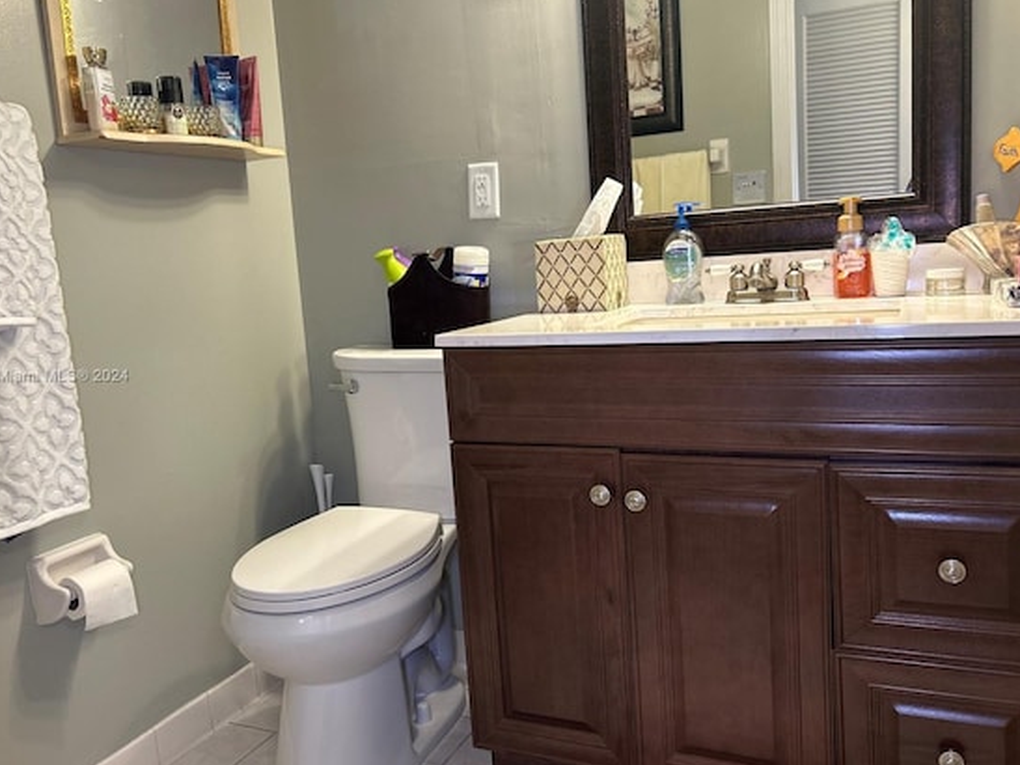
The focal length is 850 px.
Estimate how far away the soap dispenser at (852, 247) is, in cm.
150.8
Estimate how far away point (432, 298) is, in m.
1.785
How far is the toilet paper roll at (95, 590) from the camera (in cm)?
151.1
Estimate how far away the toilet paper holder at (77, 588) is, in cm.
148.4
